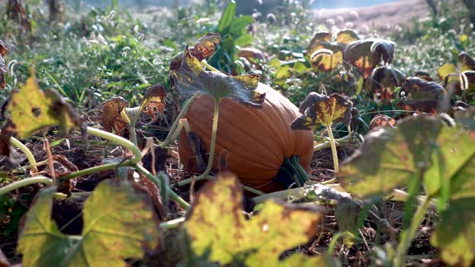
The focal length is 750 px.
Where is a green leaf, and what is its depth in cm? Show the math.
Position in the image: (390, 158)
Opposite edges: (344, 188), (441, 122)
Apparent size = √((441 − 344)² + (188 − 122)²) = 117 px
True size ≈ 15.1 cm
Distance = focal length × true size ÷ apparent size = 750 × 15.1 ÷ 117 = 96.8 cm
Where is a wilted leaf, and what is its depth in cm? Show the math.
Position in the image: (215, 83)
Opposite edges: (170, 71), (264, 96)
Apparent size = √((264 − 170)² + (96 − 71)²) = 97 px
True size ≈ 17.2 cm
Distance = focal length × true size ÷ apparent size = 750 × 17.2 ÷ 97 = 133.0 cm
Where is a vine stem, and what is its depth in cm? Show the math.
Position in the image: (125, 162)
Opposite edges: (87, 130), (188, 204)
Apparent size = √((188 − 87)² + (204 − 130)²) = 125 px
True size ≈ 18.7 cm
Distance = focal length × true size ÷ apparent size = 750 × 18.7 ÷ 125 = 112.2 cm
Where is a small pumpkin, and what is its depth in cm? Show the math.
Position in the image: (252, 139)
Opposite edges: (189, 123), (311, 155)
Apparent size = √((311 − 189)² + (155 − 123)²) = 126 px
True size ≈ 24.6 cm
Distance = focal length × true size ÷ apparent size = 750 × 24.6 ÷ 126 = 146.4 cm
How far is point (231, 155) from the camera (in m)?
1.438
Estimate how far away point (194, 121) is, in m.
1.485
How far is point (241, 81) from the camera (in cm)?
132.8
